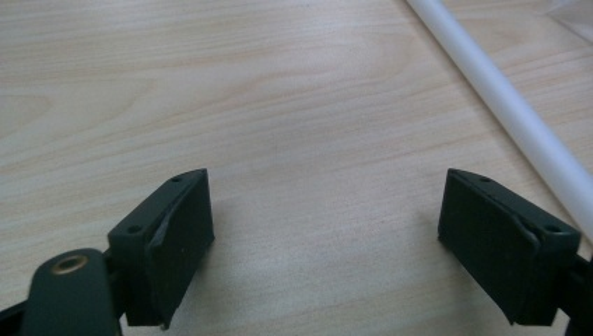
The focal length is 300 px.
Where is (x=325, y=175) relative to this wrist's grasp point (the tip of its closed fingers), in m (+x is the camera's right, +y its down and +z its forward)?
(0.001, -0.005, 0.003)

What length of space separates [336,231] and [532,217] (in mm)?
56

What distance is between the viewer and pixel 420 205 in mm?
111

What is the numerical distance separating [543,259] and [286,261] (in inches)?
2.66

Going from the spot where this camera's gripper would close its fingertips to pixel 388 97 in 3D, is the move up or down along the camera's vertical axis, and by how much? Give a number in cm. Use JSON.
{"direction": "up", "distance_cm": 3.9}

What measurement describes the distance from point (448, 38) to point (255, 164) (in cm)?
11.7

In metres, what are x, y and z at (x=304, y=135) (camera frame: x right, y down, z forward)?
(0.003, -0.014, 0.126)

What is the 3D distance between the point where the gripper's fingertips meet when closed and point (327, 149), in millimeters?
18

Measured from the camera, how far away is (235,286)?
97mm

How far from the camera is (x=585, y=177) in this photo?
11.4 centimetres

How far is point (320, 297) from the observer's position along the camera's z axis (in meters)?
0.095

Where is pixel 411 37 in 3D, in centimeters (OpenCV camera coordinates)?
(6.0, -6.8, 15.6)

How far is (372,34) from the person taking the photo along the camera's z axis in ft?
0.515

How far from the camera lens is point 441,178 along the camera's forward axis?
116 millimetres

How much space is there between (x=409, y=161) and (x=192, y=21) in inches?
5.17

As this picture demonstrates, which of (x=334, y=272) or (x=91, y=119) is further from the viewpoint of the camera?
(x=91, y=119)

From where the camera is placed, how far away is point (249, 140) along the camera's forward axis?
124 millimetres

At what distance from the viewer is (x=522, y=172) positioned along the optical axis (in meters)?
0.118

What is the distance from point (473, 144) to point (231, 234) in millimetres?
102

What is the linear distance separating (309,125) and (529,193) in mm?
88

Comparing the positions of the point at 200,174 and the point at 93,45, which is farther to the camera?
the point at 93,45

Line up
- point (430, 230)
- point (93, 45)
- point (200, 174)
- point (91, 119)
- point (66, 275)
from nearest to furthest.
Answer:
point (66, 275) → point (200, 174) → point (430, 230) → point (91, 119) → point (93, 45)

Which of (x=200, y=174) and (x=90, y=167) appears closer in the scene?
(x=200, y=174)

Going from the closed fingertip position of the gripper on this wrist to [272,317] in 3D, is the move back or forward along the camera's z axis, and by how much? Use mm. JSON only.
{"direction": "back", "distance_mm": 21}

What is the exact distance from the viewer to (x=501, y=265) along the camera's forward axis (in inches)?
2.75

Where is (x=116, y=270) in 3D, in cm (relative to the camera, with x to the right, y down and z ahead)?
(-3.6, 2.0, 6.0)

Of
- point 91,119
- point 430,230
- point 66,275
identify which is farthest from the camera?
point 91,119
